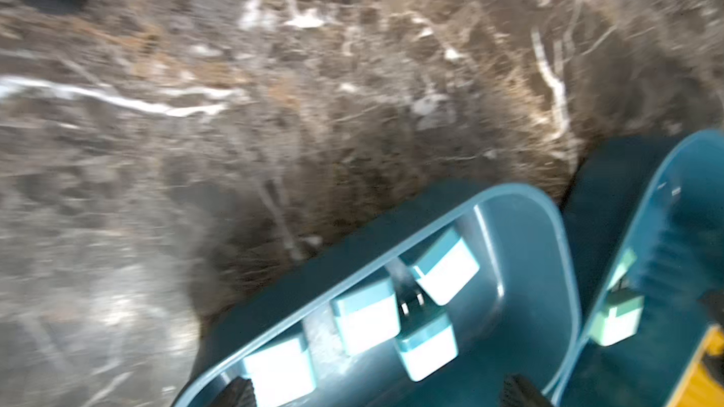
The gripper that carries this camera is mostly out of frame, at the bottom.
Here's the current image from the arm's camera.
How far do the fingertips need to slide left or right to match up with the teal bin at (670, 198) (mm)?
right: 280
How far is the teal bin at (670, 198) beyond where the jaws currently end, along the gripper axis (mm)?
226
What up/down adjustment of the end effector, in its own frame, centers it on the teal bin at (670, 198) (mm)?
down: 57
